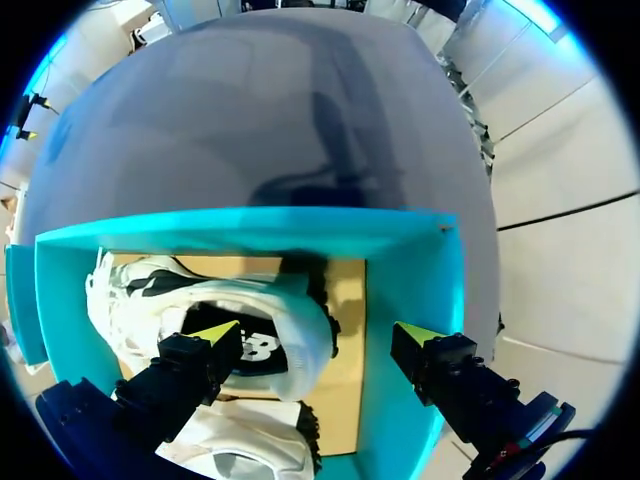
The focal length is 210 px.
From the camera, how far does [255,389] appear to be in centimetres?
11.0

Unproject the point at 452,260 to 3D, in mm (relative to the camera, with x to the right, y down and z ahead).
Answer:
(61, 7, 82)

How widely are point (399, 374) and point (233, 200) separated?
9.06 inches

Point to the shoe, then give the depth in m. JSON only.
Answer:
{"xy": [291, 301], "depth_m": 0.126}

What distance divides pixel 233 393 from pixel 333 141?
1.069 feet

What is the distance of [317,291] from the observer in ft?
0.689

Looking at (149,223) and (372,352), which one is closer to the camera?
(149,223)

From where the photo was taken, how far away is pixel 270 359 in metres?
0.146

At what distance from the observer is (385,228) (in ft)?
0.282

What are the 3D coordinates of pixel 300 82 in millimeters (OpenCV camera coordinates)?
(-26, -241, 245)

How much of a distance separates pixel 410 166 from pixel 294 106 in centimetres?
17.3

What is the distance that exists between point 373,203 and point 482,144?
1739 millimetres

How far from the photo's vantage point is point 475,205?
24.7 cm

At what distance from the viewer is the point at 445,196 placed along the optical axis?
0.795 ft

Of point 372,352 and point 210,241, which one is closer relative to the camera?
point 210,241

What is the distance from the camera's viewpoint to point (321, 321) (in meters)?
0.128

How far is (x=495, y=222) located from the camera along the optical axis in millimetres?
249
